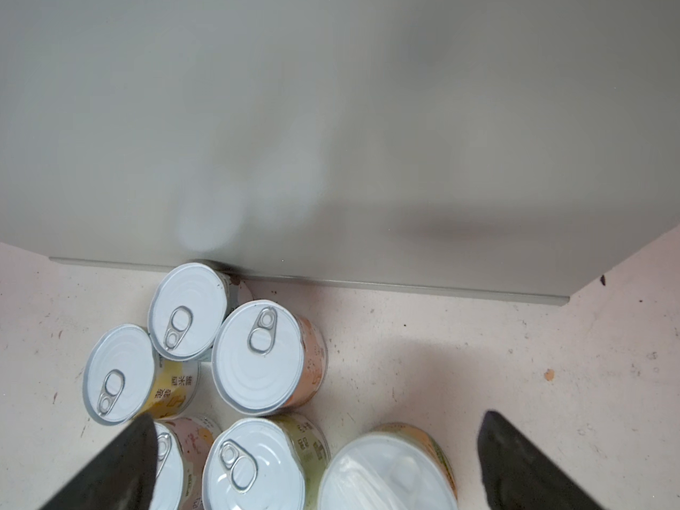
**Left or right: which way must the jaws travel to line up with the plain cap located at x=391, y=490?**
right

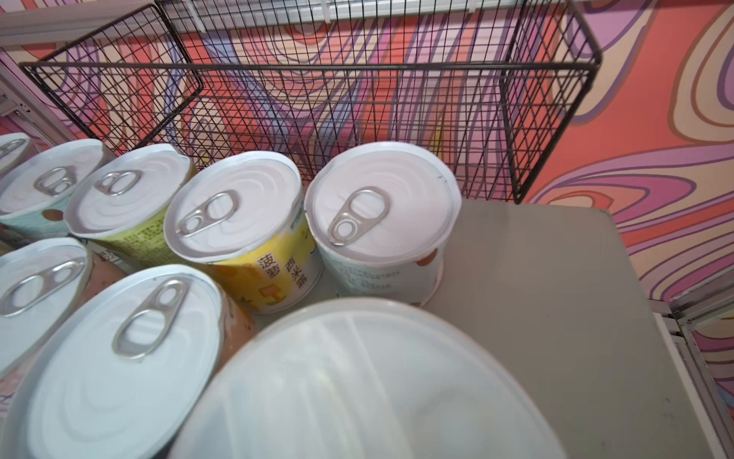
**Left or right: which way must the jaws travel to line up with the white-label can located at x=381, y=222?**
right

